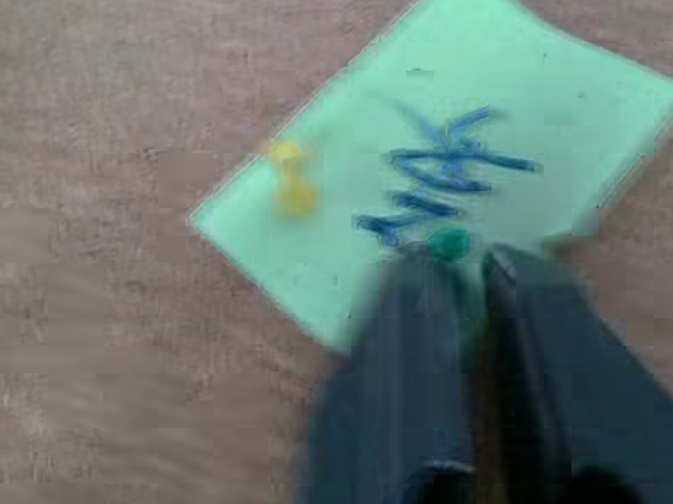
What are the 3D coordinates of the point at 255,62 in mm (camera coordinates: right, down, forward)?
(-16, -38, 136)

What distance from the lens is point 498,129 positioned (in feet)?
0.39

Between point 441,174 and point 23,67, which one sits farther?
point 23,67

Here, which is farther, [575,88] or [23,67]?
[23,67]

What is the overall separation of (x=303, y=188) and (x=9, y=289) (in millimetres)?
53

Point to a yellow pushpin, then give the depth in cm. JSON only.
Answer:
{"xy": [286, 178], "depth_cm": 12.0}

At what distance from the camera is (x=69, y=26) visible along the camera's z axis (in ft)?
0.49

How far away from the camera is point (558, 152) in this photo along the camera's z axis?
0.372 ft

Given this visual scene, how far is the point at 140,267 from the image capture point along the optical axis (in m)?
0.12

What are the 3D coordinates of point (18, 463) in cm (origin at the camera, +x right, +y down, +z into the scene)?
(-4.7, 3.1, 10.2)

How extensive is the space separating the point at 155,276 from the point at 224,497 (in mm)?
39

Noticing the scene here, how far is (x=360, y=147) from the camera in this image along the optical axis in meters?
0.12

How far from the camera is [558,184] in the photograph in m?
0.11

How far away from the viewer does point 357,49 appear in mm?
134

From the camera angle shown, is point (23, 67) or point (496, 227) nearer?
point (496, 227)

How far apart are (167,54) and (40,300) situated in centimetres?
5.7

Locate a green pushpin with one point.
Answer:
(444,245)

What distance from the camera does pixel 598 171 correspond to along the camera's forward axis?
0.363 ft

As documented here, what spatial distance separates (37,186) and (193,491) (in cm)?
6.6
